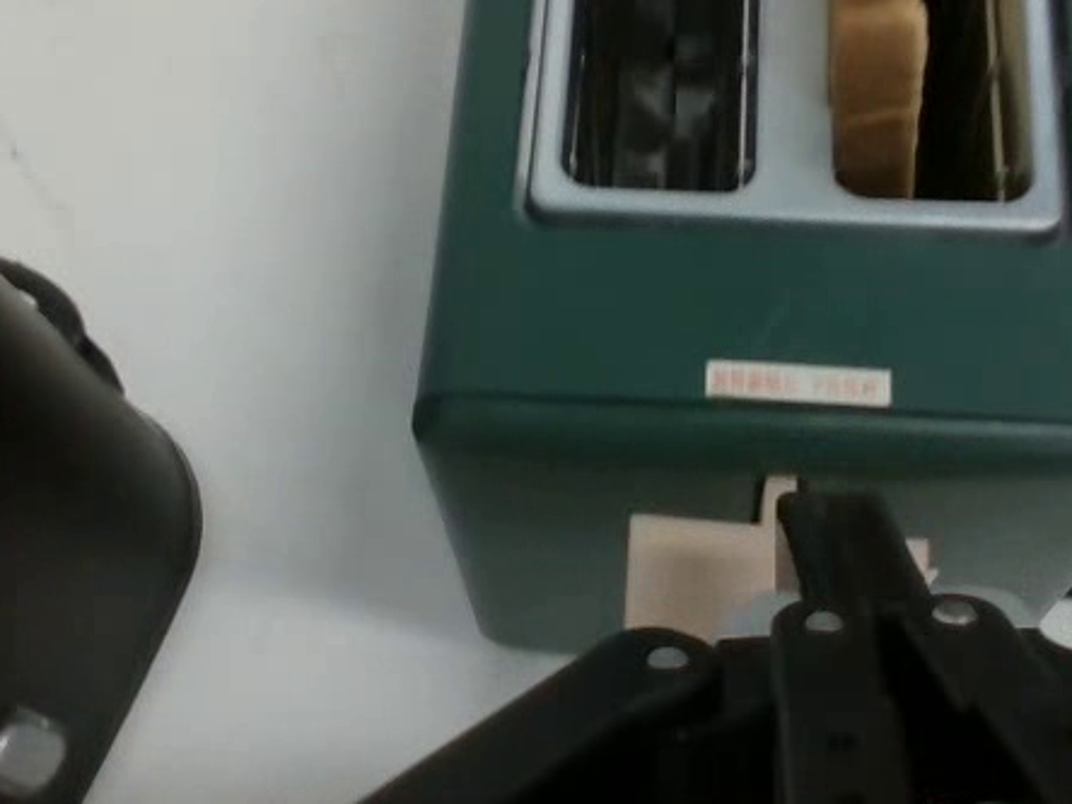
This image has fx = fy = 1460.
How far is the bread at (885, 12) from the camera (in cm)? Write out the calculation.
Physical size ≈ 1.6 cm
Endpoints: (829, 12), (925, 12)
Size in pixels = 925 − 829 = 96 px
Depth = focal length × physical size / size in pixels = 1460 × 1.6 / 96 = 24.3 cm
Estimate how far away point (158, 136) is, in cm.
46.1
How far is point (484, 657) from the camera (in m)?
0.386
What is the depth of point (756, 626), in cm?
16.3
